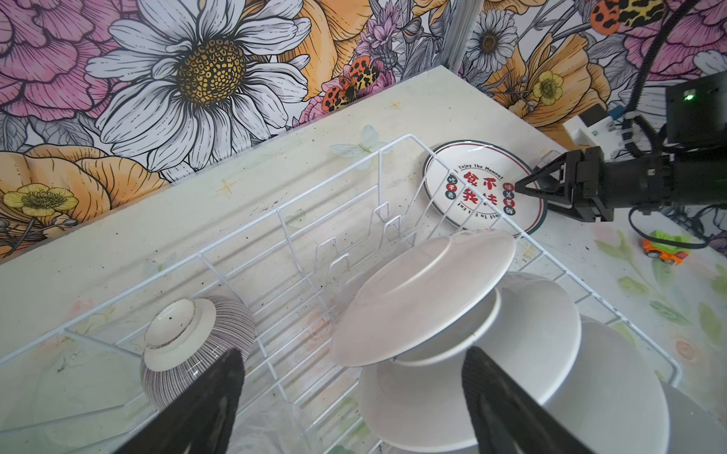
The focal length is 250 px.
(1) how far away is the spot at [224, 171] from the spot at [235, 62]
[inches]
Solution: Looks like 6.4 in.
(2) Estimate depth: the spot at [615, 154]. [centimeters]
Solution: The depth is 34.2 cm.
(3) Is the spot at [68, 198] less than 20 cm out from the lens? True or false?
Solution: False.
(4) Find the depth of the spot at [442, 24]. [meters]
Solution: That's 0.601 m.
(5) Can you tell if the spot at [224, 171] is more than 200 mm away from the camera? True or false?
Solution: True.
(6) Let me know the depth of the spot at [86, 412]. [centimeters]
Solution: Roughly 27.2 cm.
